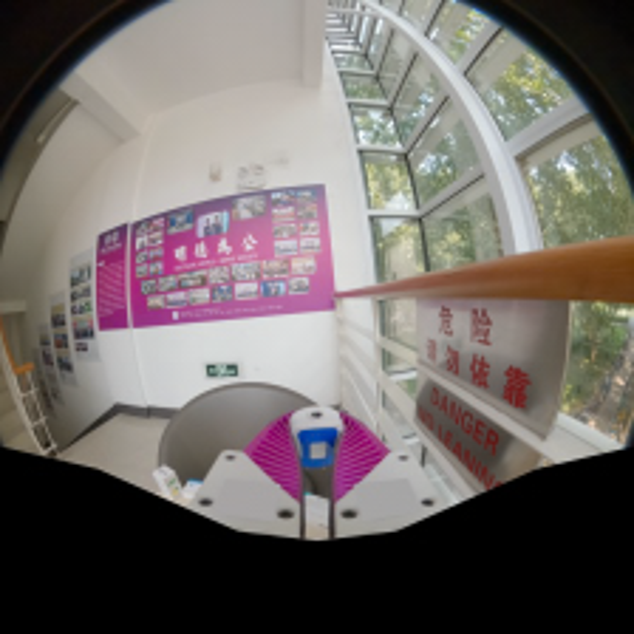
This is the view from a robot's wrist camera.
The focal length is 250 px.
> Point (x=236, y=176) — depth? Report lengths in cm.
About 209.1 cm.
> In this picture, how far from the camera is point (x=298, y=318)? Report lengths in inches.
About 86.7 in.
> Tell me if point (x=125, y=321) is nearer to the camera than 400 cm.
Yep.
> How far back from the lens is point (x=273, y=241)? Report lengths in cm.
About 215.2 cm.
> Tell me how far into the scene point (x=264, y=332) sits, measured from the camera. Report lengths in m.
About 2.202 m.
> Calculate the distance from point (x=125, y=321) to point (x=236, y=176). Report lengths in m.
About 1.951 m.
